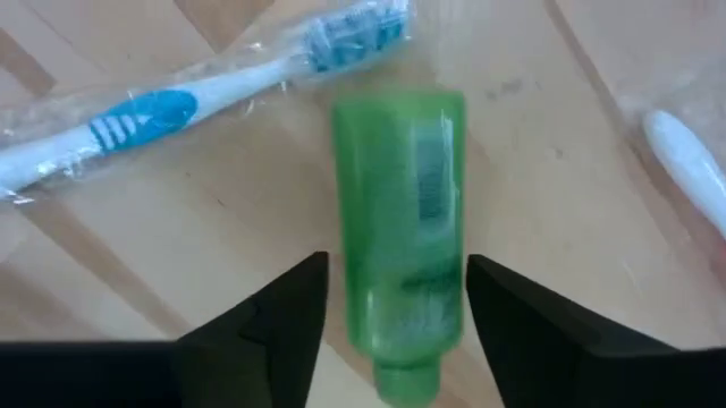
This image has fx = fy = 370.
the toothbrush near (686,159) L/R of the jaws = Right.
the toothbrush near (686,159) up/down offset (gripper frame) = 0.028 metres up.
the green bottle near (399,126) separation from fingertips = 0.042 metres.
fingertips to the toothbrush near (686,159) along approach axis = 0.023 metres.
